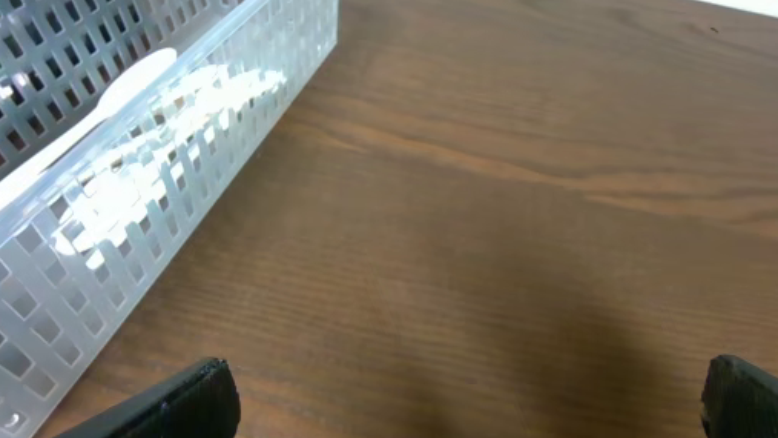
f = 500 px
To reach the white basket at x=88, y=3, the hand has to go left.
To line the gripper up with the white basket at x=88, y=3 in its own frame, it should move 0.228 m to the left and 0.064 m up.
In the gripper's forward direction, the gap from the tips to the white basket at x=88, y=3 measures 0.253 m.
